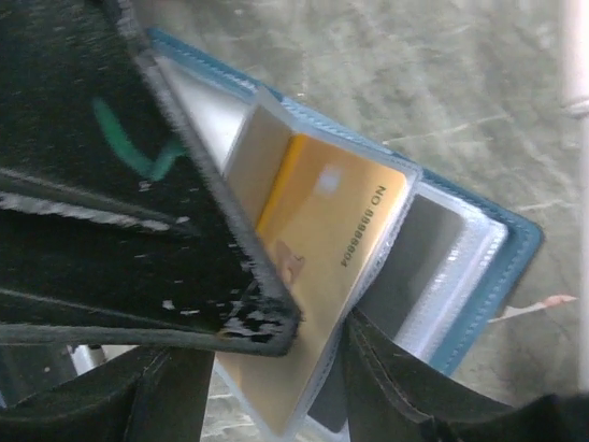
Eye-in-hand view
Operator: Robot, is the card holder at pixel (463, 247) under 1 inch from your finger tips?
Robot: no
Operator: Robot, is the orange-gold VIP card under 1 inch from your finger tips?
Robot: no
